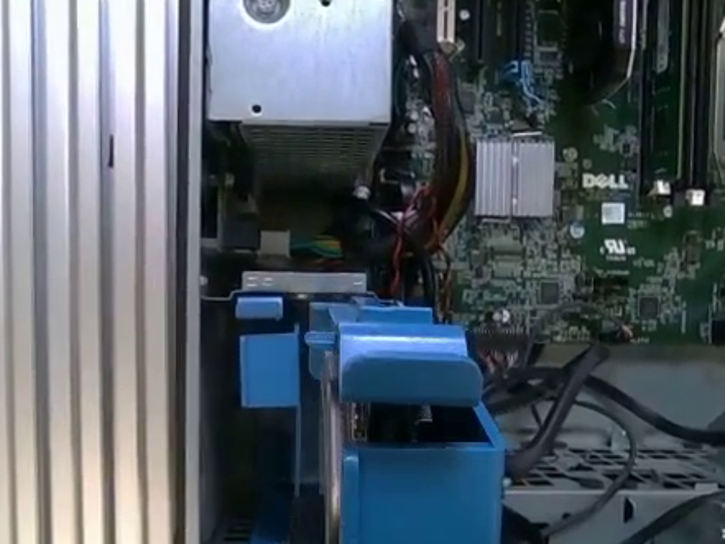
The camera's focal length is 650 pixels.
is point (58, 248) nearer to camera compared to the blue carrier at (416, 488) nope
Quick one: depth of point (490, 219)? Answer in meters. 0.372
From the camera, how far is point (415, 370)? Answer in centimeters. 8.7
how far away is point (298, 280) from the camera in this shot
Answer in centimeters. 22.8
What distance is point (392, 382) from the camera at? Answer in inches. 3.4
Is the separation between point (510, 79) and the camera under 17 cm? nope
